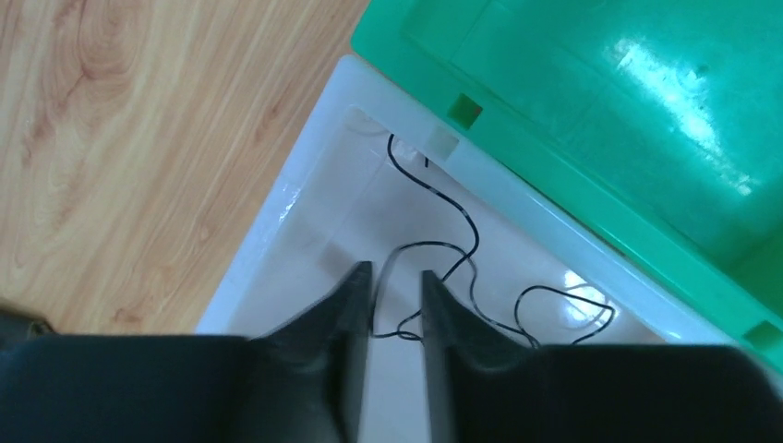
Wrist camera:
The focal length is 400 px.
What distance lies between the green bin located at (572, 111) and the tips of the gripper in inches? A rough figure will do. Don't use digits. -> Four inches.
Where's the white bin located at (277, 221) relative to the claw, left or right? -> Left.
